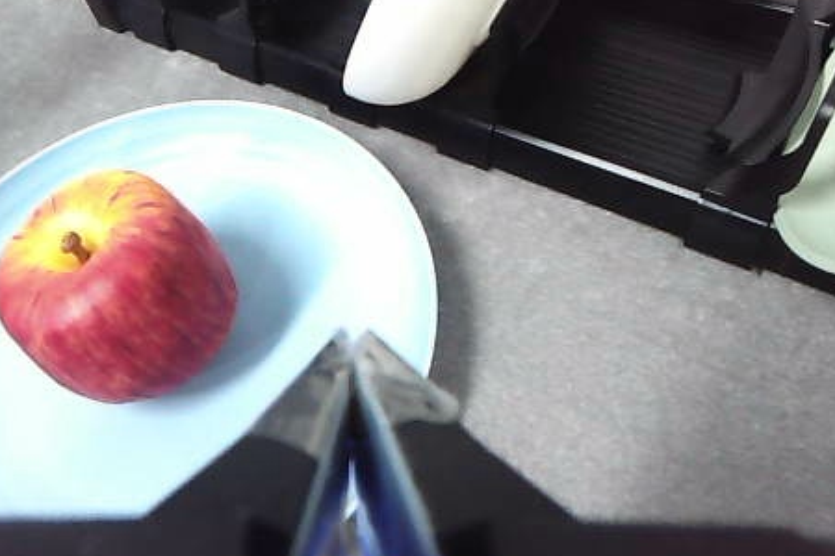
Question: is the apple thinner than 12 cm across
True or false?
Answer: true

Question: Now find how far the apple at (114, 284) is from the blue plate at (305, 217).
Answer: As the crow flies, the blue plate to the apple is 10.0 cm.

